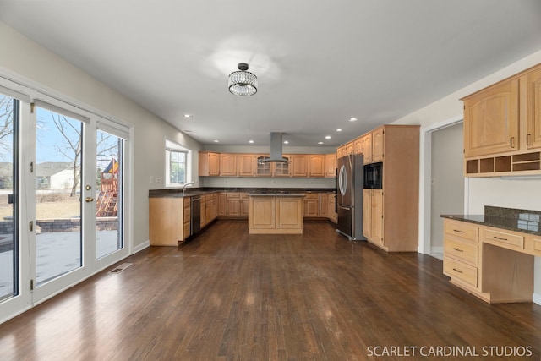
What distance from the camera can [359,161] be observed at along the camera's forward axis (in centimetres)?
489

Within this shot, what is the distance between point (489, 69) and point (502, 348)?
2.79 meters

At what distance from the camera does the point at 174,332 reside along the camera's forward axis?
1806 mm

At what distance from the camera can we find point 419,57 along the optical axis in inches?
93.8

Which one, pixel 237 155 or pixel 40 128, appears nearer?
pixel 40 128

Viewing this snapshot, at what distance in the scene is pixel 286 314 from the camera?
2061 mm

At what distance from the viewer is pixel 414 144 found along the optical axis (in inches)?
161

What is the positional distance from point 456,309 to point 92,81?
4706mm

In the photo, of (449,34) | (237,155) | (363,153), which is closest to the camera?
(449,34)

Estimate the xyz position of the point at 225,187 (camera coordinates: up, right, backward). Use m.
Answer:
(-0.24, -1.58, -8.12)

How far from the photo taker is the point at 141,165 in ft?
13.4

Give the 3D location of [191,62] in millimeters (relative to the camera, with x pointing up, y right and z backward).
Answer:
(1270, -855, -2516)

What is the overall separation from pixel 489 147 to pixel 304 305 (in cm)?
249

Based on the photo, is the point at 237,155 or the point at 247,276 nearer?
the point at 247,276

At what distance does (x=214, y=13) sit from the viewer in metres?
1.77

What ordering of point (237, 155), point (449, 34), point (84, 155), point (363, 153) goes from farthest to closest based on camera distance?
point (237, 155)
point (363, 153)
point (84, 155)
point (449, 34)

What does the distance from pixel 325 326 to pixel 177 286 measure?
5.52ft

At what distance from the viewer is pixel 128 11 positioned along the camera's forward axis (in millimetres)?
1757

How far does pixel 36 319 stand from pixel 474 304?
3.97 m

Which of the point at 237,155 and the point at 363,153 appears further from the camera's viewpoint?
the point at 237,155

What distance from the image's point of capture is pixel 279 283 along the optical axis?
8.92ft

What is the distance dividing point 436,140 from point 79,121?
5376 millimetres

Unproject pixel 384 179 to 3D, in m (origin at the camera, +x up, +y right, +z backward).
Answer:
(0.01, 1.99, -4.07)
